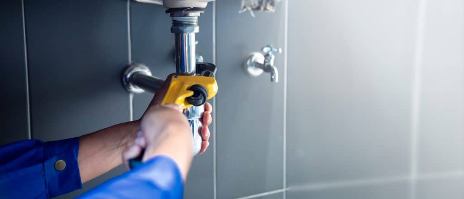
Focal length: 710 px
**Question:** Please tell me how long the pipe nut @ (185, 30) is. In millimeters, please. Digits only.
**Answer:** 46

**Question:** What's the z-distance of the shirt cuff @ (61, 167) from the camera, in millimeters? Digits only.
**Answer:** 1076

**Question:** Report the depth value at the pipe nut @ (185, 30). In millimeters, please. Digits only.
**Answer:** 1148

